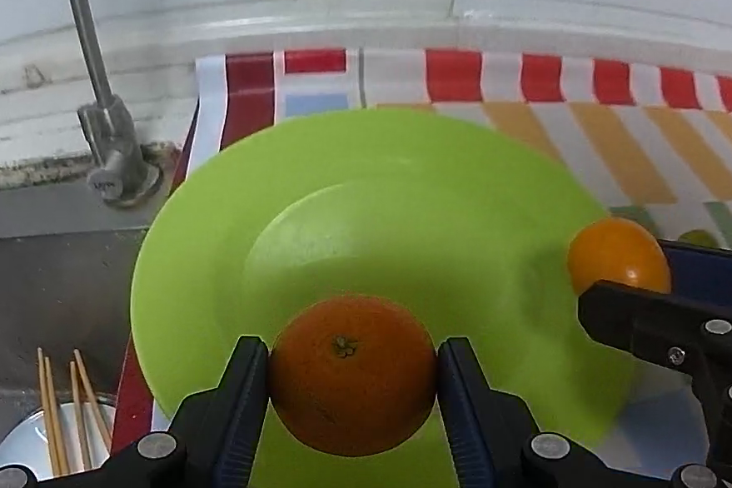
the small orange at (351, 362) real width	1.5 inches
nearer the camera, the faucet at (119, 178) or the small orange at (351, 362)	the small orange
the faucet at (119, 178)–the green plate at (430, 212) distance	6.4 inches
